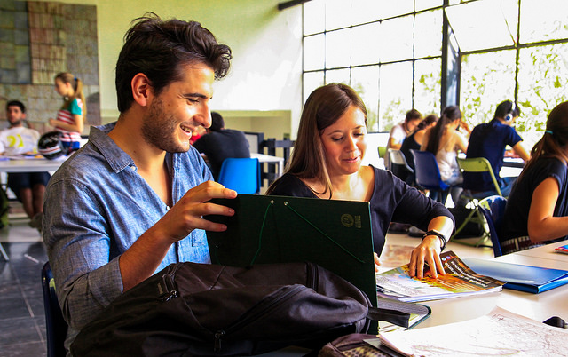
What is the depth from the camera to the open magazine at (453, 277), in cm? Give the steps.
Edge pixels: (381, 296), (498, 280)
True span across the line of sight ≈ 30.7 cm
Apparent span = √((498 − 381)² + (296 − 280)²) = 118 px
Focal length ≈ 510 px
Distance from the camera = focal length × true span ÷ apparent span = 510 × 30.7 ÷ 118 = 132.7 cm
